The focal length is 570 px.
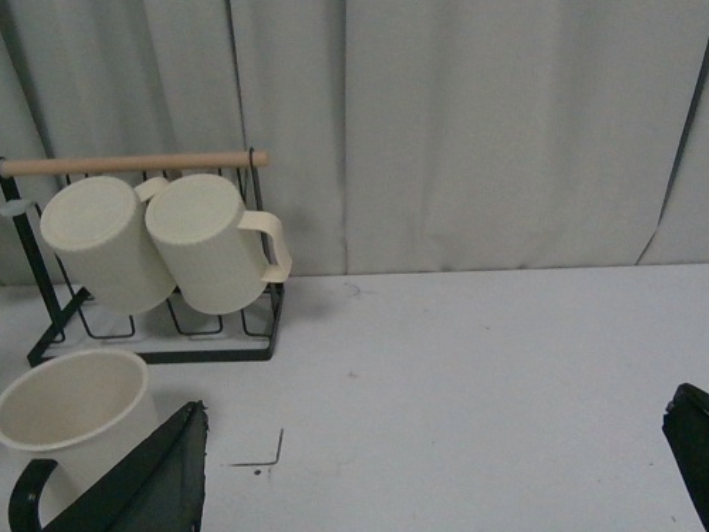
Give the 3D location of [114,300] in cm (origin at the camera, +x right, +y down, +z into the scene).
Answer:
(-19.8, 2.8, 46.9)

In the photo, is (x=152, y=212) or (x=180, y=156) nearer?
(x=152, y=212)

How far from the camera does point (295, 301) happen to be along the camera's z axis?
23.96 inches

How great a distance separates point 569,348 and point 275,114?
350 millimetres

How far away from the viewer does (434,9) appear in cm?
47.8

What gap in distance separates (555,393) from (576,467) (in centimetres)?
8.0

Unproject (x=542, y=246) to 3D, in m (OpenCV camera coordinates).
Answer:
(0.211, -0.022, 0.630)

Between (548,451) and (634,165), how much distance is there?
0.314 metres

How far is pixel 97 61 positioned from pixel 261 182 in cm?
17.5

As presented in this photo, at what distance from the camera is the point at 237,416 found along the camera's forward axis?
18.22 inches

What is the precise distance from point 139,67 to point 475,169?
32.8 centimetres

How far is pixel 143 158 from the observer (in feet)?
1.596

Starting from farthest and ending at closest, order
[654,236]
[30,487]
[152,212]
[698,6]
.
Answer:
1. [654,236]
2. [698,6]
3. [152,212]
4. [30,487]

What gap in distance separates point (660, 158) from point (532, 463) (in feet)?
1.124

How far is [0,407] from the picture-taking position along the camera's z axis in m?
0.347

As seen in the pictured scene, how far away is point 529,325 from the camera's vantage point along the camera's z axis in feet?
1.832

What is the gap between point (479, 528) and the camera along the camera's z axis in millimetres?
366

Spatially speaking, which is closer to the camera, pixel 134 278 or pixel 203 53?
pixel 134 278

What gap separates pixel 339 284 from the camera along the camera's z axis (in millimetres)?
635

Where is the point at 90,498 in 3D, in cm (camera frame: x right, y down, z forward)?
(-3.5, 3.1, 7.4)

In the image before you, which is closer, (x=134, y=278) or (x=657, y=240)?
(x=134, y=278)

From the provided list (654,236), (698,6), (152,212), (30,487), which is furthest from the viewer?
(654,236)

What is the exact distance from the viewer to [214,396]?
48.4cm
